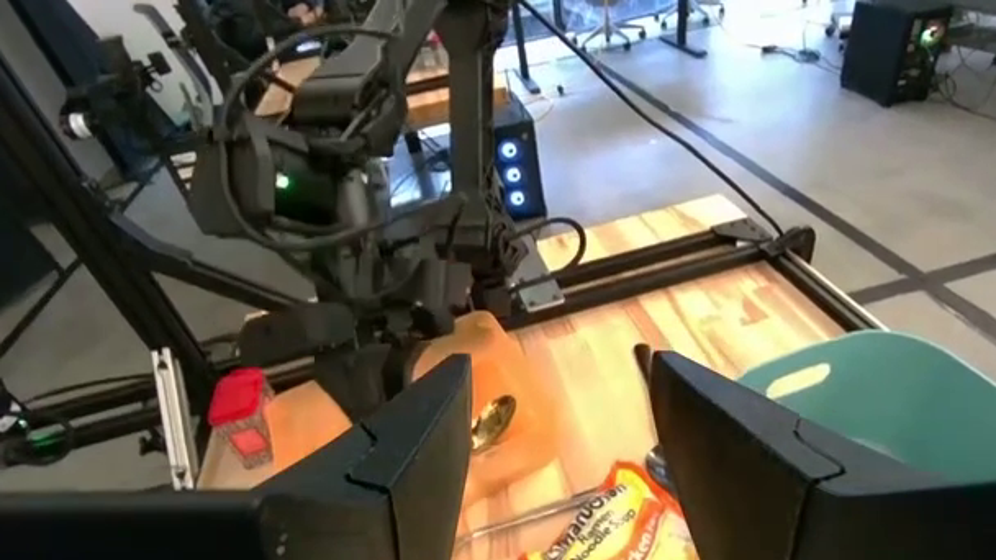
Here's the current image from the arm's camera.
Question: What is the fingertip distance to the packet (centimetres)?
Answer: It's 34 cm.

